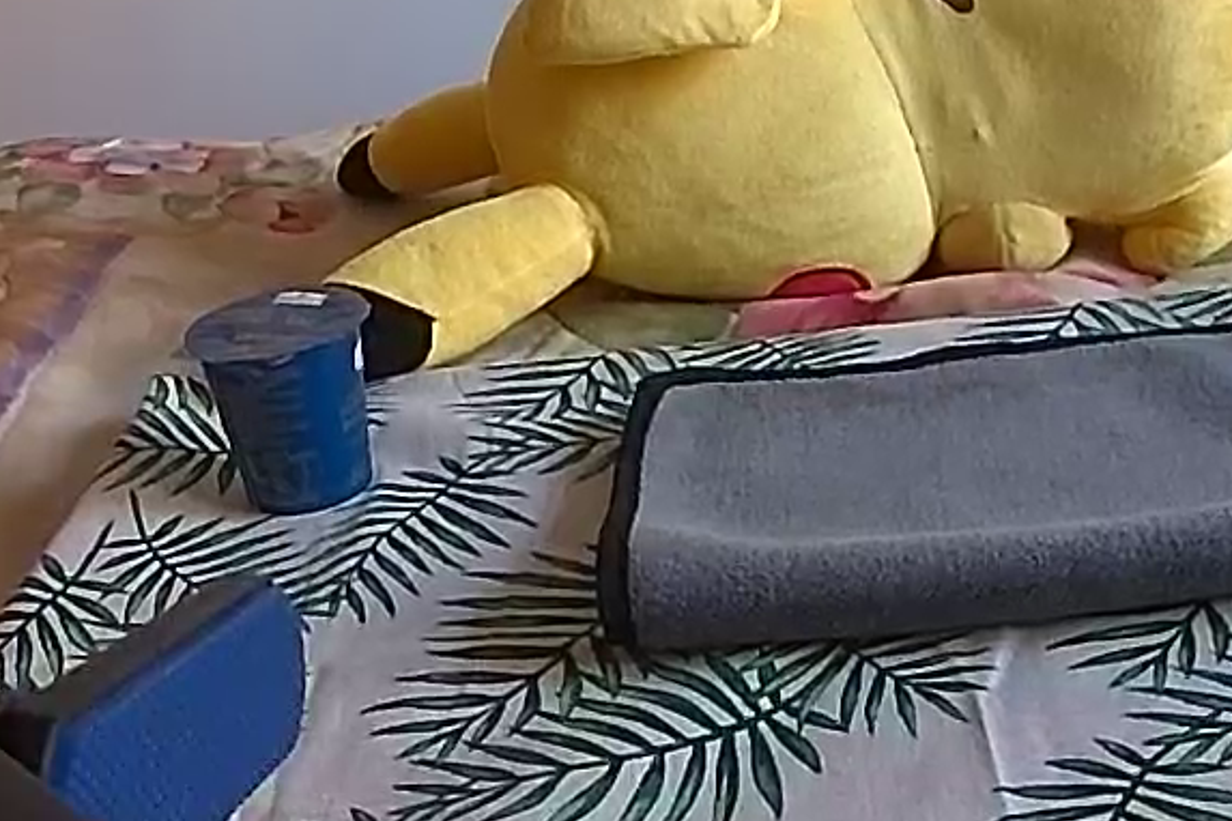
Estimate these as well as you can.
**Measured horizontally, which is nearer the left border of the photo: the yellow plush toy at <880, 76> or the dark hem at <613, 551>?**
The dark hem.

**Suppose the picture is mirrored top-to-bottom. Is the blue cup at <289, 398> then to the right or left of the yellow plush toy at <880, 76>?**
Left.

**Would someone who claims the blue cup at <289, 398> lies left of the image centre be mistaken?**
No.

